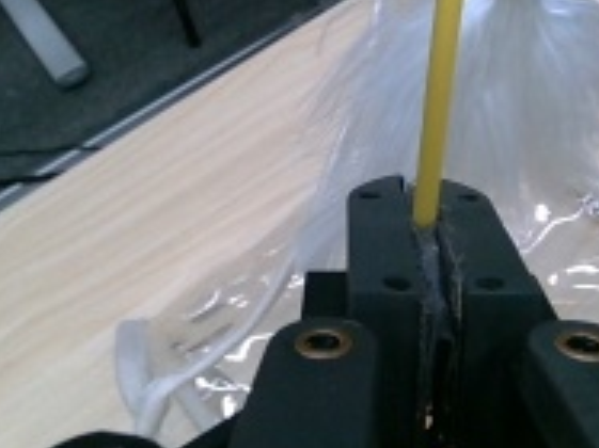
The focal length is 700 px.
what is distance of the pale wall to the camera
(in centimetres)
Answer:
can't see any pale wall
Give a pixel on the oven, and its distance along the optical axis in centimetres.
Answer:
oven not found
Which is at less depth: the point at (x=14, y=24) or the point at (x=434, y=148)?
Answer:
the point at (x=434, y=148)
Camera-to-yellow wand range (centimetres)?
Answer:
9.2 cm
distance from the point at (x=113, y=33) to the point at (x=498, y=324) (centimetres)?
Answer:
159.9 cm
